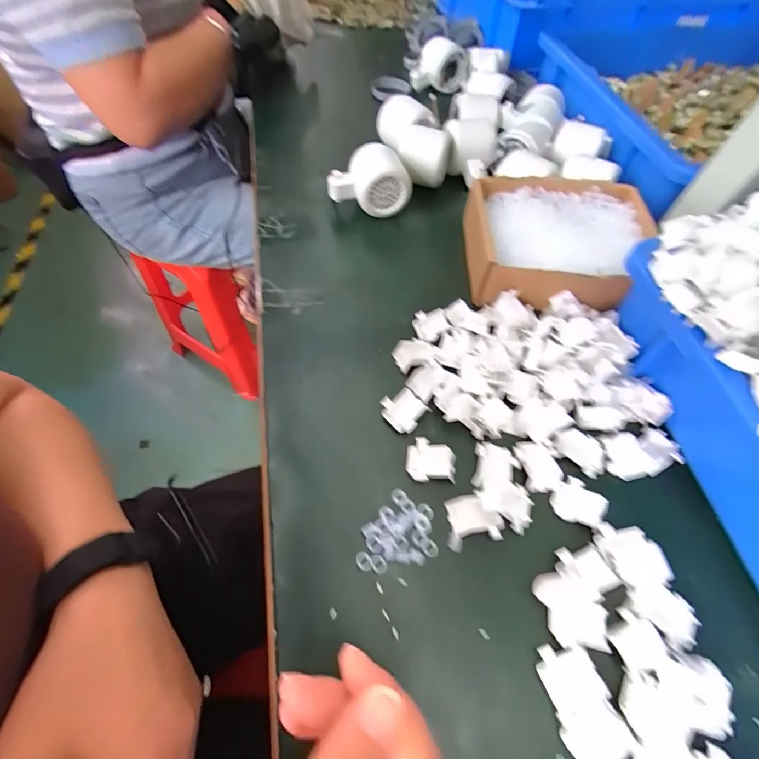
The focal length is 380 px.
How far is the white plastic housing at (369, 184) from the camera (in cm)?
40.5
